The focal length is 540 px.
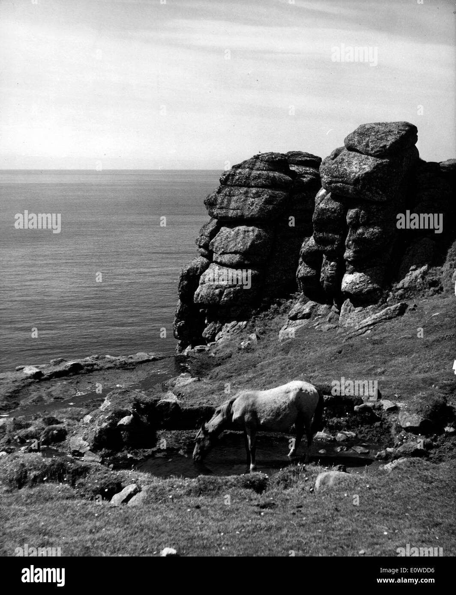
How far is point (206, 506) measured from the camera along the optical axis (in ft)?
64.6

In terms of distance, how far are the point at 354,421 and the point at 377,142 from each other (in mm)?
31018

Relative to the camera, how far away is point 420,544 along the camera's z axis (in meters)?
15.9

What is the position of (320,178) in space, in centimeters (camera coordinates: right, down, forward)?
(1050, -1353, 6094)

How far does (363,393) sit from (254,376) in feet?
38.6

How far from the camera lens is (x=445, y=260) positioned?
1969 inches

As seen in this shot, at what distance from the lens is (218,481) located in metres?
21.8

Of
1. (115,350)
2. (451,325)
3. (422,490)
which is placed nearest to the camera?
(422,490)

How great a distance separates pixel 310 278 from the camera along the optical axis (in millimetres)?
57312

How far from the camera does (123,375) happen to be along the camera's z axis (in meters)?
52.8

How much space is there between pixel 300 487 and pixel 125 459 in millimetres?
11054

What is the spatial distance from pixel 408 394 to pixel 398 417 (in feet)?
11.8

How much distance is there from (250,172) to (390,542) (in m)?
51.6

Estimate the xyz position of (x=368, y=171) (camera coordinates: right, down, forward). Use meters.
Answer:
(13.09, -11.69, 49.81)

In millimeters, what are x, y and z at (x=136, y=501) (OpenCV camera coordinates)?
(-3506, 7825, 20531)

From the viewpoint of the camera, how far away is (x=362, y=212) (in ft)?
169

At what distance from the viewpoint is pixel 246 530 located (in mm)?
17328

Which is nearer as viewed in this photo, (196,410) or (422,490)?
(422,490)

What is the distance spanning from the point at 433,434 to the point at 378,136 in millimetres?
33484

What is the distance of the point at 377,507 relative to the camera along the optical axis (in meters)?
18.7
